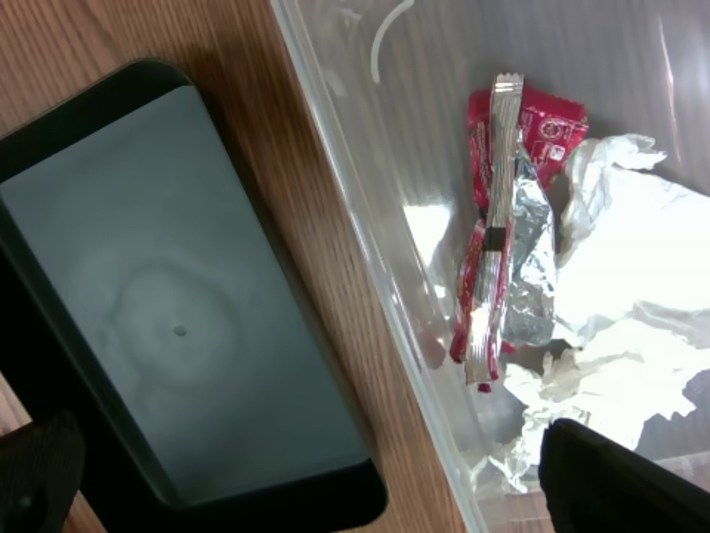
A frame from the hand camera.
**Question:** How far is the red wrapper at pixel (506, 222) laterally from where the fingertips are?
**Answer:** For the red wrapper at pixel (506, 222): 78mm right.

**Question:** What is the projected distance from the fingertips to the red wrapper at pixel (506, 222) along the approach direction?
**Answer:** Approximately 109mm.

